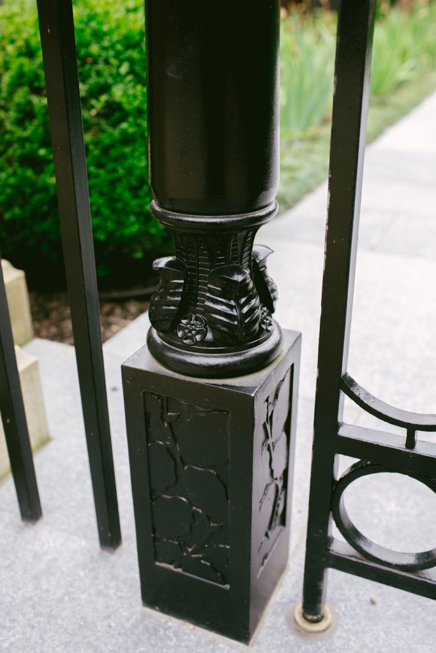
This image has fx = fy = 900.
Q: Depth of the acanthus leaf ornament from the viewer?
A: 32.9 inches
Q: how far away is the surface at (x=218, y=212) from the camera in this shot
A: 31.7 inches
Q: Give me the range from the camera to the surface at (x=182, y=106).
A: 30.7 inches
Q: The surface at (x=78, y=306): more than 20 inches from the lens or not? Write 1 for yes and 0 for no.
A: 1
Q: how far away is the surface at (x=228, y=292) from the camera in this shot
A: 32.6 inches
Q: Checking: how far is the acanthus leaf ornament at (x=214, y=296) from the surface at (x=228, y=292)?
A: 0.6 inches
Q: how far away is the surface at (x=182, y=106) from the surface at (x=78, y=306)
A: 10.1 inches
